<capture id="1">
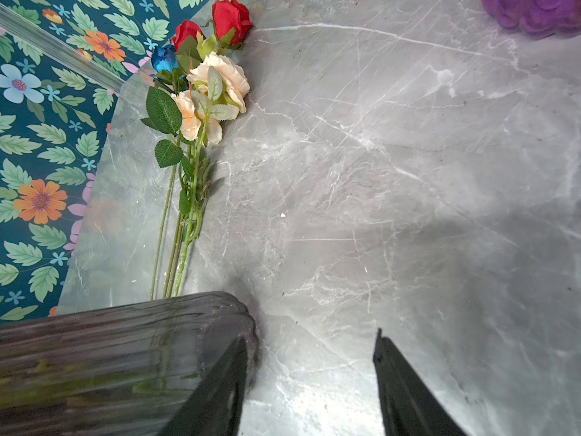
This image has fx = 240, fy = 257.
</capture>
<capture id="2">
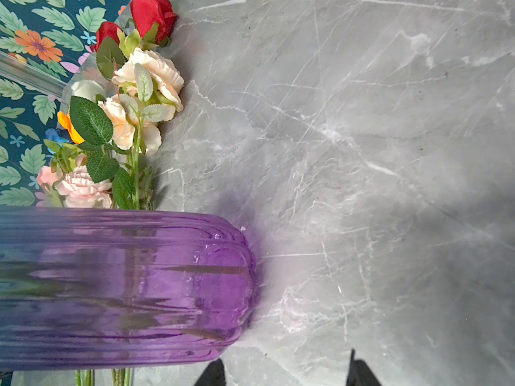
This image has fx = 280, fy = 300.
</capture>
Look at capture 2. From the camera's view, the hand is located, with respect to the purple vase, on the right.
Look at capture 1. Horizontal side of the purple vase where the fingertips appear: left
